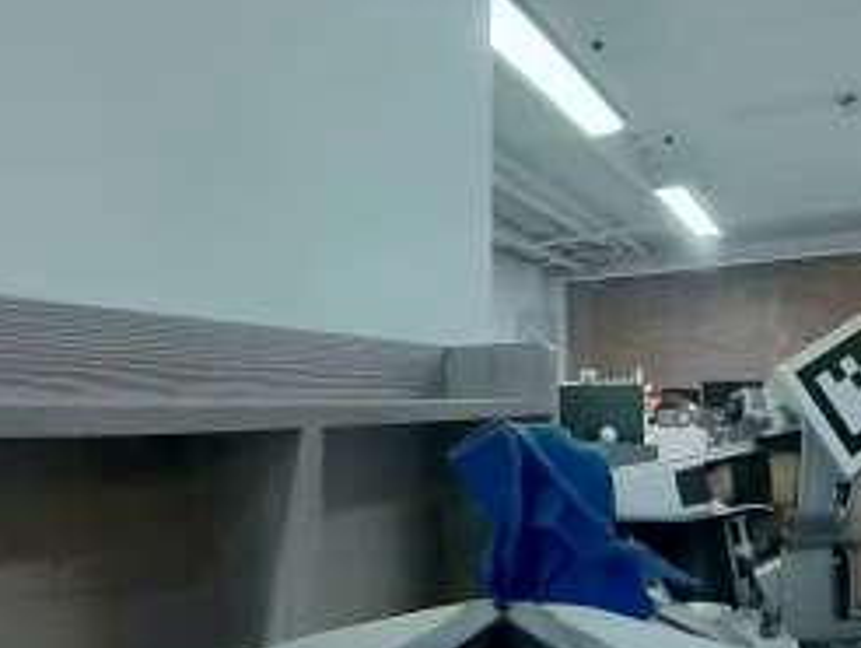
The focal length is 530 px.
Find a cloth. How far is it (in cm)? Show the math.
Position in the image: (547, 523)
Edge pixels: (483, 588), (613, 493)
Size in pixels = √((613 - 483)² + (588 - 493)²) = 161 px
Real size ≈ 8.5 cm
Distance = focal length · real size / size in pixels = 530 · 8.5 / 161 = 28.0 cm
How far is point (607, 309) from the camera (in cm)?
491.0
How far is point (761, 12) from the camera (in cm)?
205.8
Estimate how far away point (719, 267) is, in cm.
452.2
